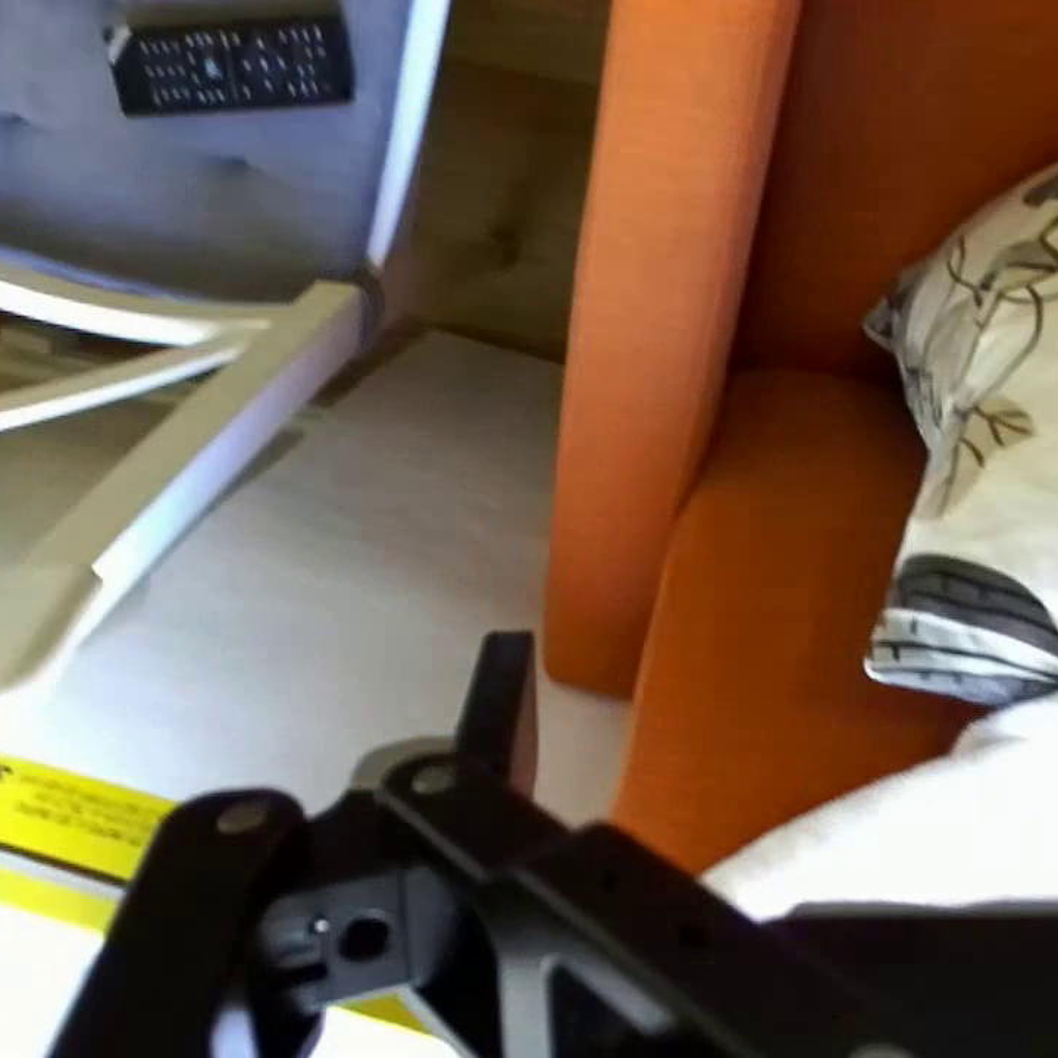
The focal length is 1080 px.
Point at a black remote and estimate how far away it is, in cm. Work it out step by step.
Location: (240, 68)
Opposite edges: (112, 74), (351, 56)
Span in pixels = √((351 − 112)² + (74 − 56)²) = 240 px
True span ≈ 15.9 cm
Distance from the camera = focal length × true span / span in pixels = 1080 × 15.9 / 240 = 71.5 cm
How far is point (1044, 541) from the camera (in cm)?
43.6
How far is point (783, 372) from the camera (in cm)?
76.1
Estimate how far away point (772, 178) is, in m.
0.711
